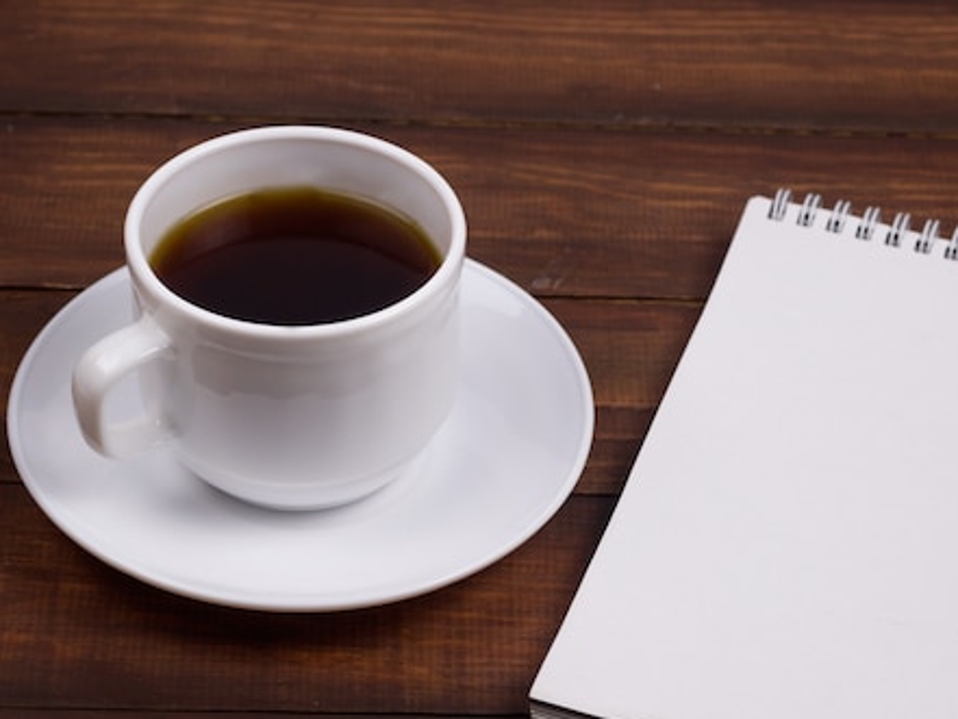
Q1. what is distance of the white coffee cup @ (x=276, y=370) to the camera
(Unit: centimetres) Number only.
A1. 66.0

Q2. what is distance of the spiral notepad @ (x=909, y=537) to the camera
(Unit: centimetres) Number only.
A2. 72.0

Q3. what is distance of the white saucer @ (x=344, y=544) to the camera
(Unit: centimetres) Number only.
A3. 69.5

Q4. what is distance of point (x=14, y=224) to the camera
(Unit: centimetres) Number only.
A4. 79.2

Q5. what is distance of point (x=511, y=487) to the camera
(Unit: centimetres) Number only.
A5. 71.1

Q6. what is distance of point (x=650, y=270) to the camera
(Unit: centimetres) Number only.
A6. 80.4

